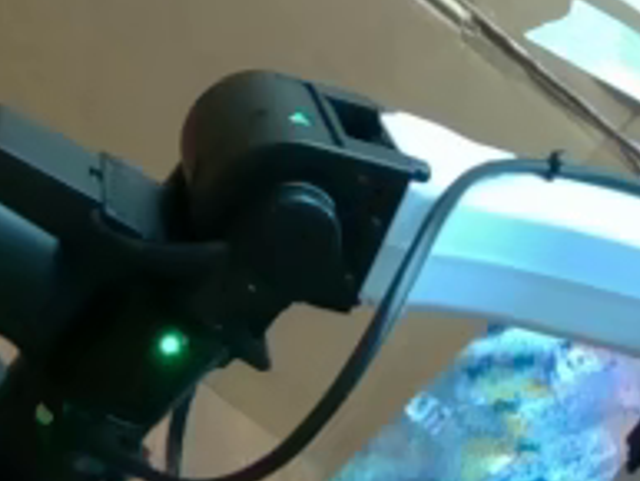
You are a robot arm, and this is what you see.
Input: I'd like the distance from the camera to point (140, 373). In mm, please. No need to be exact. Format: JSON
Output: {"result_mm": 375}
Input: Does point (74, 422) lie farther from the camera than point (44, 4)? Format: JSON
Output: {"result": false}
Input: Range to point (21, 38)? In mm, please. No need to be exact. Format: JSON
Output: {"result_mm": 972}
